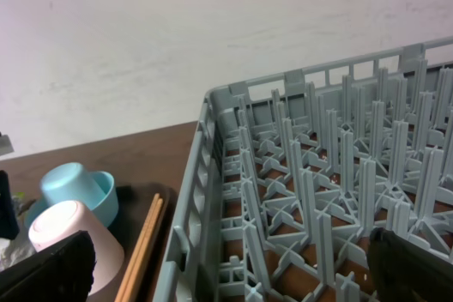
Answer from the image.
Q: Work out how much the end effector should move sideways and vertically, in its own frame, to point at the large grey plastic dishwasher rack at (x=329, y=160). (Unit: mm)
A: 138 to the right; 93 down
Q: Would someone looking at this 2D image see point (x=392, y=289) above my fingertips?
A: no
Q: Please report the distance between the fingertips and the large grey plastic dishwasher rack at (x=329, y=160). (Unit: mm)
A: 314
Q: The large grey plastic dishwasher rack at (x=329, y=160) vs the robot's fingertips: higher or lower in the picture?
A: higher
